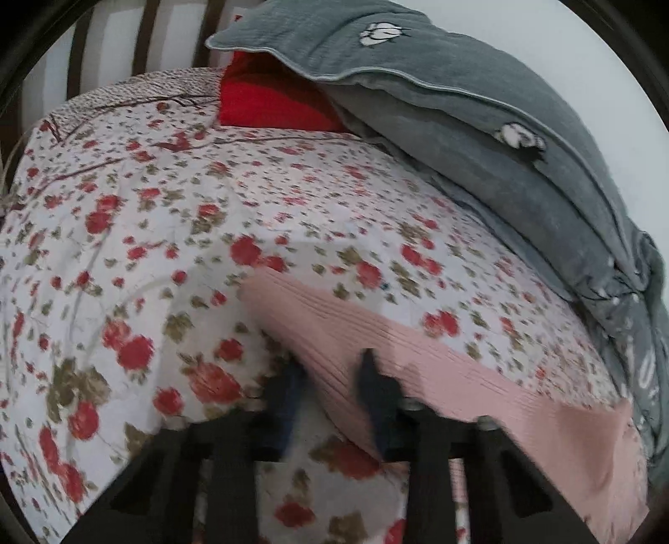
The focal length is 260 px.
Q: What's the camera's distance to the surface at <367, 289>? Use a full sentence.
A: The depth of the surface at <367, 289> is 17.1cm.
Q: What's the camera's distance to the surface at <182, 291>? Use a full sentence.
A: The depth of the surface at <182, 291> is 12.3cm.
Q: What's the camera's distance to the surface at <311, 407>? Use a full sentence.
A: The depth of the surface at <311, 407> is 10.7cm.
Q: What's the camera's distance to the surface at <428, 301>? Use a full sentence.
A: The depth of the surface at <428, 301> is 18.2cm.
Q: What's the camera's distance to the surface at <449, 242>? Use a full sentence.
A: The depth of the surface at <449, 242> is 25.3cm.
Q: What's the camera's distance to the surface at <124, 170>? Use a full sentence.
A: The depth of the surface at <124, 170> is 16.6cm.
